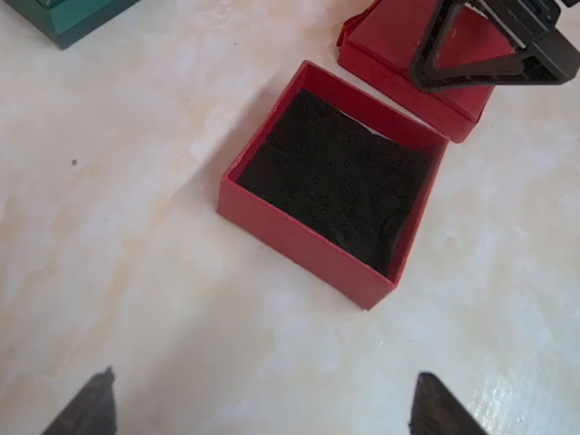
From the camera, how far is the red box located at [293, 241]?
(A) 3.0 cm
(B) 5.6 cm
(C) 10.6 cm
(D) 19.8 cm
(D)
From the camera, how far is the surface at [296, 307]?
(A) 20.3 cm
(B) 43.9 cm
(A)
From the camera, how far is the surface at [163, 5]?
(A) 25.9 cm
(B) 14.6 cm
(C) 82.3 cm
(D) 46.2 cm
(A)
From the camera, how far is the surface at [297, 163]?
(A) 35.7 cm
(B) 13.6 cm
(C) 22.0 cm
(C)
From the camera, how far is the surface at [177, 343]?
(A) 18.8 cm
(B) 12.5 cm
(A)
